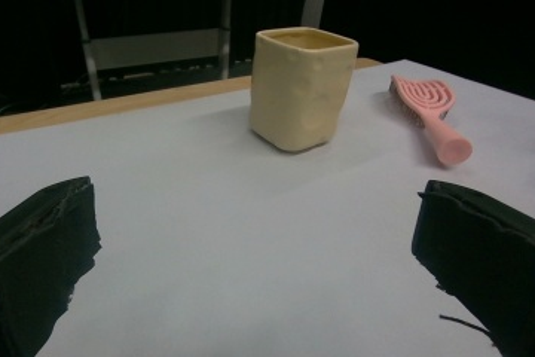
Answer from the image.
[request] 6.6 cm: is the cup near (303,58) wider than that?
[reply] yes
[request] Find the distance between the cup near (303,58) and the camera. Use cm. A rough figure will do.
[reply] It's about 29 cm away.
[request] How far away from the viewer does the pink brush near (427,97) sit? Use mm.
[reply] The pink brush near (427,97) sits about 427 mm away.
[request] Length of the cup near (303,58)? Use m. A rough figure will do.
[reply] I'd guess 0.14 m.
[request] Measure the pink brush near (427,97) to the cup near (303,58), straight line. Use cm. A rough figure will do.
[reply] About 24 cm apart.
